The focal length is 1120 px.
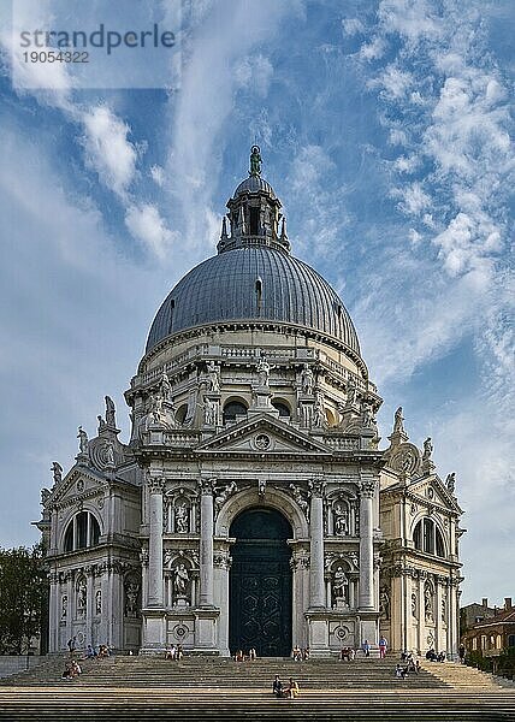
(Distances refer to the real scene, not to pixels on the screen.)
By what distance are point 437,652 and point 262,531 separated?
1406 cm

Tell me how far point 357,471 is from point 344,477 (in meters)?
0.73

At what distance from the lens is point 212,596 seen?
52406 millimetres

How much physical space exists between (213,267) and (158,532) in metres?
22.2

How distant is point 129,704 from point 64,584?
85.2 ft

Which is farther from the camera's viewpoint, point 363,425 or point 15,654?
point 15,654

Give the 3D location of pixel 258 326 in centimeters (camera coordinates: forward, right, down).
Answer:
(6556, 4, -200)

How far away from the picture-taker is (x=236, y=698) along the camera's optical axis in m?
38.6

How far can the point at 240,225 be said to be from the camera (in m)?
74.9

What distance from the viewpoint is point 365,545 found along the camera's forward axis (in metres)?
53.5

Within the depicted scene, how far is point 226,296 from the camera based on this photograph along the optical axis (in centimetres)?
6731

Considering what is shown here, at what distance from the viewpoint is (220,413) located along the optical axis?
196 feet

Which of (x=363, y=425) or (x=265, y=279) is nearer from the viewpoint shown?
(x=363, y=425)

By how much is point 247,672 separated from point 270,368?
67.8ft

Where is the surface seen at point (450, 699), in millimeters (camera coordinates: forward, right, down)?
(39656, 6828, 11976)

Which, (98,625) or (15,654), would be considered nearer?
(98,625)

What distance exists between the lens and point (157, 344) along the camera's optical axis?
68750mm

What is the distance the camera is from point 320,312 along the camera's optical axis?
68.3m

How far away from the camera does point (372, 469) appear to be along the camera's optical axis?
179ft

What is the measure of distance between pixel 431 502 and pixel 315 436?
1207cm

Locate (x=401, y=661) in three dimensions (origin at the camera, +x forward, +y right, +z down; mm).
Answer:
(49969, 6406, 13375)
